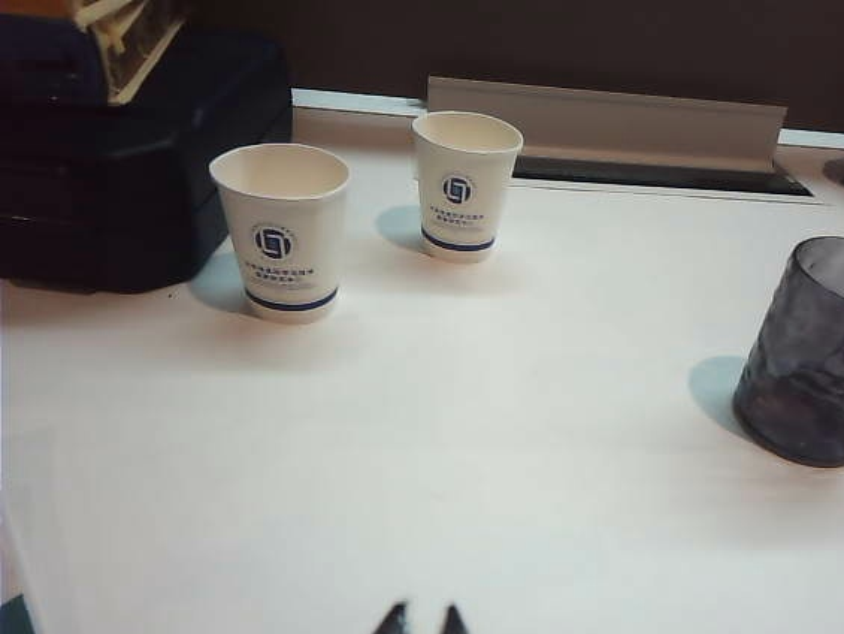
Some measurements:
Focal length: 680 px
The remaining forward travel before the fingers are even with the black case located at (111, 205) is 0.30 metres.
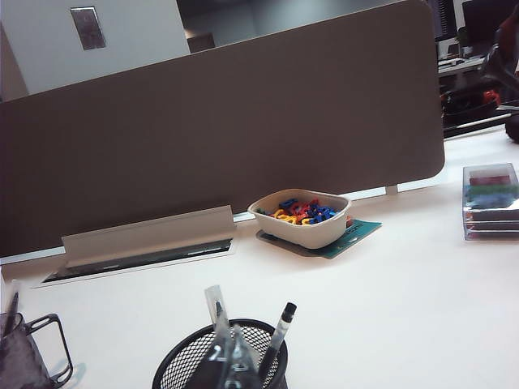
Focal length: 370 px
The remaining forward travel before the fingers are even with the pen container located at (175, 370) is 0.09 metres.
